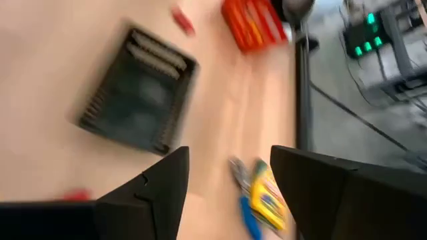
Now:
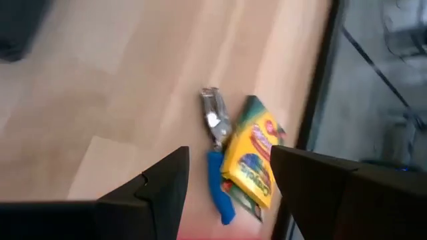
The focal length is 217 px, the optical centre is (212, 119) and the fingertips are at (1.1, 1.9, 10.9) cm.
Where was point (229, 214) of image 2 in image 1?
[259, 237]
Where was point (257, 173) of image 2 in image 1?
[272, 206]
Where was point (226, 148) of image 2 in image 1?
[250, 193]
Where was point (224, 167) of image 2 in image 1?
[251, 203]
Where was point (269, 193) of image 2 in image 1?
[284, 220]
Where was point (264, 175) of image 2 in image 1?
[277, 208]
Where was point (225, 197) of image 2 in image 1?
[254, 224]
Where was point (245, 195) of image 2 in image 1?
[268, 221]
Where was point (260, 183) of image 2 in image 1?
[276, 213]
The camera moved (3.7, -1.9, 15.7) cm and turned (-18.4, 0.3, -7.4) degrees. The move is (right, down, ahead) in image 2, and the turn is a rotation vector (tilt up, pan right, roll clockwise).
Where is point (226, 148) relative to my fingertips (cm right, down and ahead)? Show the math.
In image 1: (250, 193)
Lens distortion: small
Corrected for the turn = (250, 193) rotated by (18.4, -0.3, 7.4) degrees = (242, 125)
Disparity in y = 125 - 148 = -23 px
Pixels from centre = 125 - 119 = 6 px
Depth = (focal length * move down - pixels from centre * move ahead) / disparity = (217 * (-1.9) - 6 * 15.7) / (-23) = (-412.3 - 94.2) / (-23) = -506.5 / (-23) = 22.0 cm
Right of the camera = (x - centre x) * depth / focal length = (226 - 212) * 22.0 / 217 = 1.4 cm
Down from the camera = (y - centre y) * depth / focal length = (148 - 119) * 22.0 / 217 = 2.9 cm
From the fingertips = (right, down, depth) - fingertips = (1.4, 2.9, 22.0) - (1.1, 1.9, 10.9) = (0.3, 1.0, 11.1) cm
Is that point where the fingertips would close? no
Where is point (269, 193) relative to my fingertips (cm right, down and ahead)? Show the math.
In image 1: (284, 220)
Lens distortion: small
Corrected for the turn = (284, 220) rotated by (18.4, -0.3, 7.4) degrees = (268, 151)
Disparity in y = 151 - 193 = -42 px
Pixels from centre = 151 - 119 = 32 px
Depth = (focal length * move down - pixels from centre * move ahead) / disparity = (217 * (-1.9) - 32 * 15.7) / (-42) = (-412.3 - 502.4) / (-42) = -914.7 / (-42) = 21.8 cm
Right of the camera = (x - centre x) * depth / focal length = (269 - 212) * 21.8 / 217 = 5.7 cm
Down from the camera = (y - centre y) * depth / focal length = (193 - 119) * 21.8 / 217 = 7.4 cm
From the fingertips = (right, down, depth) - fingertips = (5.7, 7.4, 21.8) - (1.1, 1.9, 10.9) = (4.6, 5.5, 10.9) cm
Is that point where the fingertips would close? no
